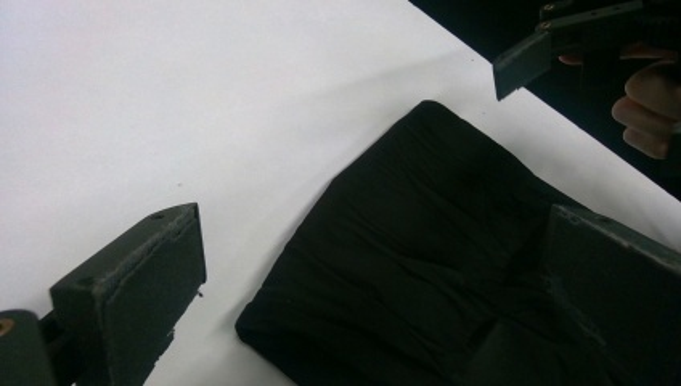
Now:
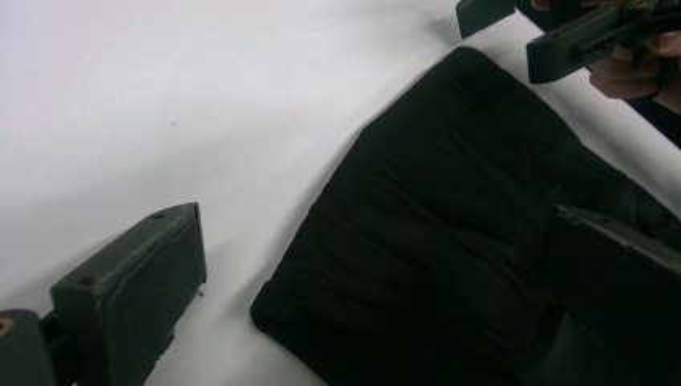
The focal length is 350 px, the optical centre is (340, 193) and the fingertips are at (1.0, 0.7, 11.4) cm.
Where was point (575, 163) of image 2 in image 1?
[530, 195]
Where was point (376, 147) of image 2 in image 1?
[341, 194]
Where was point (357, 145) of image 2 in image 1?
[326, 193]
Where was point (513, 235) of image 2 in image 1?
[463, 262]
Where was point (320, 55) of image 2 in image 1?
[300, 119]
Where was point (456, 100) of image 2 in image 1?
[418, 149]
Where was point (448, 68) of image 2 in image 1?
[411, 121]
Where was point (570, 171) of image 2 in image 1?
[525, 202]
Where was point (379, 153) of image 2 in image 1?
[344, 199]
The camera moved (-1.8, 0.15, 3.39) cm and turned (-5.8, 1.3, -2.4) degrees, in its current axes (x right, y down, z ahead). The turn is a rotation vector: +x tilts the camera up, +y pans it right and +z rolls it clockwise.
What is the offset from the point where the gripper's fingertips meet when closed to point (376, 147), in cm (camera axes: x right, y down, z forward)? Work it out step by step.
Match in image 1: (341, 194)
Lens distortion: small
With the camera's turn undone = (341, 194) rotated by (5.8, -1.3, 2.4) degrees = (334, 158)
Disparity in x = 334 - 376 = -42 px
Pixels from centre = 334 - 340 = -6 px
Depth = (focal length · move right - pixels from centre · move ahead) / disparity = (350 · (-1.8) - (-6) · 3.39) / (-42) = (-630 - (-20.34)) / (-42) = -609.66 / (-42) = 14.5 cm
Right of the camera = (x - centre x) · depth / focal length = (376 - 340) · 14.5 / 350 = 1.5 cm
Down from the camera = (y - centre y) · depth / focal length = (147 - 193) · 14.5 / 350 = -1.9 cm
Offset = (right, down, depth) - fingertips = (1.5, -1.9, 14.5) - (1.0, 0.7, 11.4) = (0.5, -2.6, 3.1) cm
Would closing now pinch that exact spot? no
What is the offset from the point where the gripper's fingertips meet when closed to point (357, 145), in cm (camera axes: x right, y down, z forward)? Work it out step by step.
Match in image 1: (326, 193)
Lens distortion: small
With the camera's turn undone = (326, 193) rotated by (5.8, -1.3, 2.4) degrees = (319, 157)
Disparity in x = 319 - 357 = -38 px
Pixels from centre = 319 - 340 = -21 px
Depth = (focal length · move right - pixels from centre · move ahead) / disparity = (350 · (-1.8) - (-21) · 3.39) / (-38) = (-630 - (-71.19)) / (-38) = -558.81 / (-38) = 14.7 cm
Right of the camera = (x - centre x) · depth / focal length = (357 - 340) · 14.7 / 350 = 0.7 cm
Down from the camera = (y - centre y) · depth / focal length = (145 - 193) · 14.7 / 350 = -2.0 cm
Offset = (right, down, depth) - fingertips = (0.7, -2.0, 14.7) - (1.0, 0.7, 11.4) = (-0.3, -2.7, 3.3) cm
Would closing now pinch that exact spot? no
